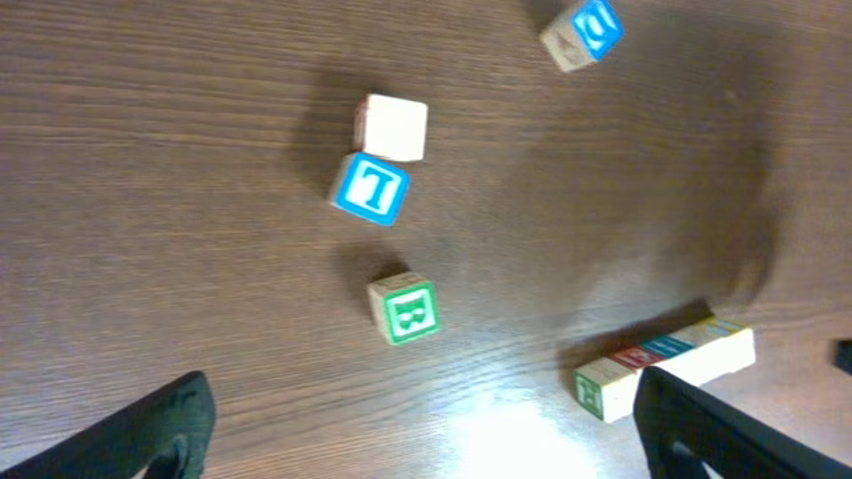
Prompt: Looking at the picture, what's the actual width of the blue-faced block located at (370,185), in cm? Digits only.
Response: 3.6

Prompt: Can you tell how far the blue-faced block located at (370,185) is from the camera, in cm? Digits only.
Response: 22.3

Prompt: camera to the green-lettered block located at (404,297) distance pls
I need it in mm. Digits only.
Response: 238

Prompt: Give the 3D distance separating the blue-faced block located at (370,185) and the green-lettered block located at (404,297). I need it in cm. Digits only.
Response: 6.4

